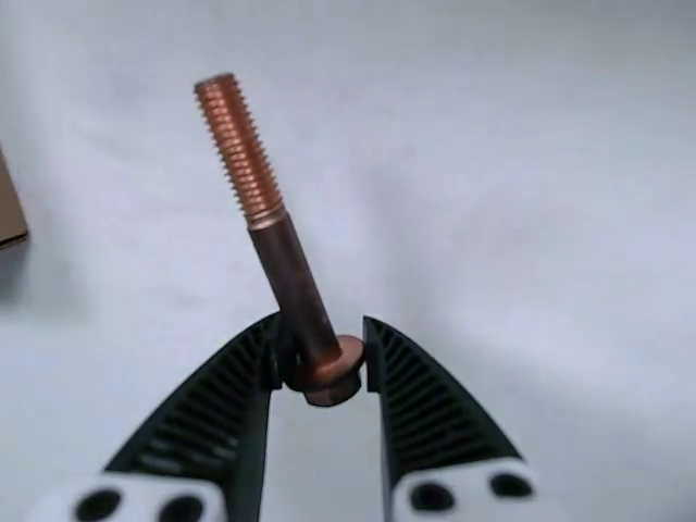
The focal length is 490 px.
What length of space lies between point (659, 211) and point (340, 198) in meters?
0.080

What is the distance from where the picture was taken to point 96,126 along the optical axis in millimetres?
158

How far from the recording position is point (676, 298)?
0.124 metres

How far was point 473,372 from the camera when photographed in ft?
0.488

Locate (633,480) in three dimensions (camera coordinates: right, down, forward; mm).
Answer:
(86, 66, 145)

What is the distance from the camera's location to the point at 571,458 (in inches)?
5.84

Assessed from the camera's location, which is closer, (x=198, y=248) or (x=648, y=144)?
(x=648, y=144)

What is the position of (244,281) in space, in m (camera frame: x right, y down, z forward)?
(-0.031, 0.008, 0.161)

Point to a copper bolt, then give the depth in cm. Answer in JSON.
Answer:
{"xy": [266, 218], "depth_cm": 10.5}

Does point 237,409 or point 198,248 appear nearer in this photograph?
point 237,409

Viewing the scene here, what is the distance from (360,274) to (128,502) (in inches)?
3.56

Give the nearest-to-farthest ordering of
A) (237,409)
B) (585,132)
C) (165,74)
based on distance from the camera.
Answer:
(237,409) → (585,132) → (165,74)

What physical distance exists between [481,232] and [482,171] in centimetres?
1.7

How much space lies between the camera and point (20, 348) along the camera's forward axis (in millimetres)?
207

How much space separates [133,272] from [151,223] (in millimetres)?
22

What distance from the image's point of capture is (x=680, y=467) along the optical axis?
13.9cm

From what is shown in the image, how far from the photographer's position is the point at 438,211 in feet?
0.442

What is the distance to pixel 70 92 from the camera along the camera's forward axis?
0.157m
